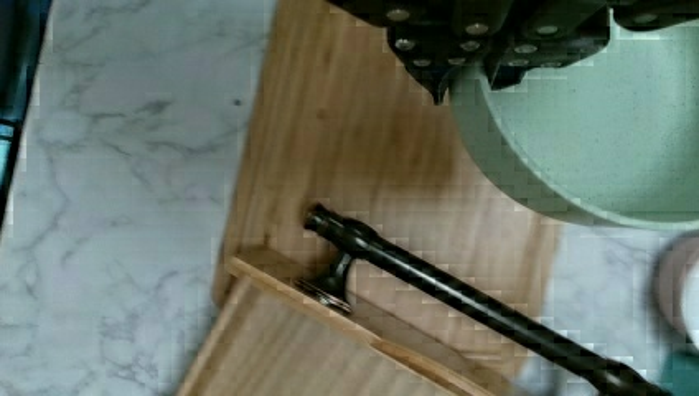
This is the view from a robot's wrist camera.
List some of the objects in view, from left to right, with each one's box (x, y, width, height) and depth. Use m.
- black plastic object: [0, 0, 51, 208], 0.490 m
- wooden board: [178, 249, 346, 147], 0.455 m
- wooden drawer: [180, 0, 379, 396], 0.467 m
- wooden board: [213, 0, 344, 376], 0.466 m
- black plastic object: [305, 205, 364, 191], 0.392 m

